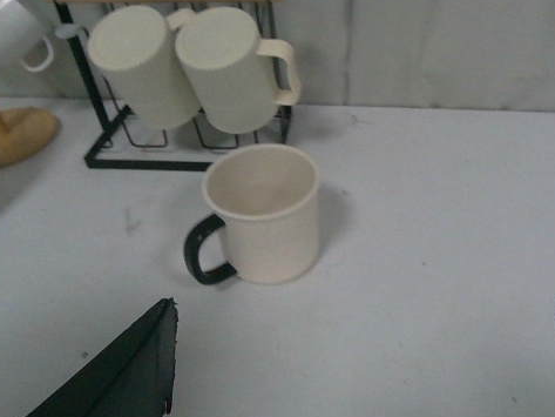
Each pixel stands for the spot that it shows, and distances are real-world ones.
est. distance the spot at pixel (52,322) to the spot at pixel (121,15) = 27 centimeters
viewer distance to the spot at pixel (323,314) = 37 centimeters
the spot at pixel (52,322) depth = 39 centimeters
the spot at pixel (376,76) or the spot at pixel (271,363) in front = the spot at pixel (271,363)
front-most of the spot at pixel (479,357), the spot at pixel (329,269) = the spot at pixel (479,357)
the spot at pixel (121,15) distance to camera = 43 centimeters
